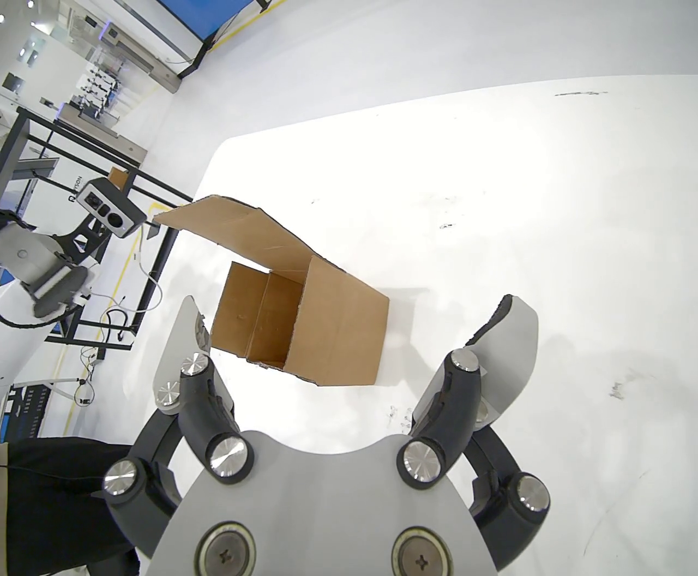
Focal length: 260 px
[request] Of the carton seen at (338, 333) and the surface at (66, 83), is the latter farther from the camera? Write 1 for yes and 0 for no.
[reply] 1
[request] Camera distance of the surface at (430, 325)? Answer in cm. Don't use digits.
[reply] twenty-two centimetres
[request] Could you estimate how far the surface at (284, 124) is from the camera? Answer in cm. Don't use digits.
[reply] one hundred sixty centimetres
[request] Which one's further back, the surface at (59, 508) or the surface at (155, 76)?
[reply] the surface at (155, 76)
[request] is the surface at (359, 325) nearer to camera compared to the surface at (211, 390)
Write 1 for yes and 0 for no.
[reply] 0
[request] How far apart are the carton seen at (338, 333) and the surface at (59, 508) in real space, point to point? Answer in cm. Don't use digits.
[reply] ninety-five centimetres
